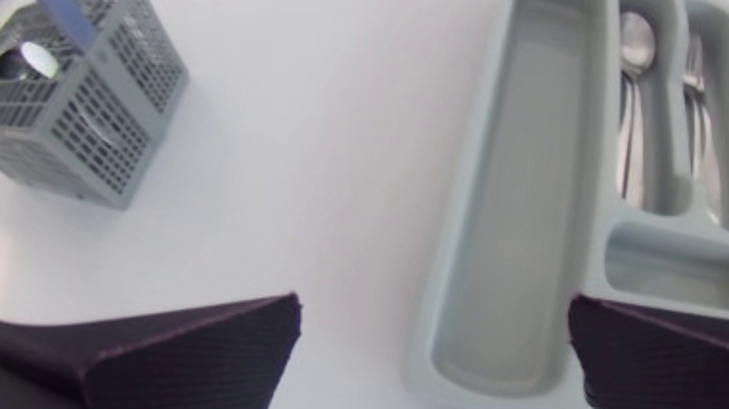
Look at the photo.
the drawer tray seen at column 513, row 197 depth estimate: 27 cm
point column 670, row 94 camera range: 26 cm
point column 366, row 230 depth estimate: 28 cm
point column 601, row 205 distance from lens: 22 cm
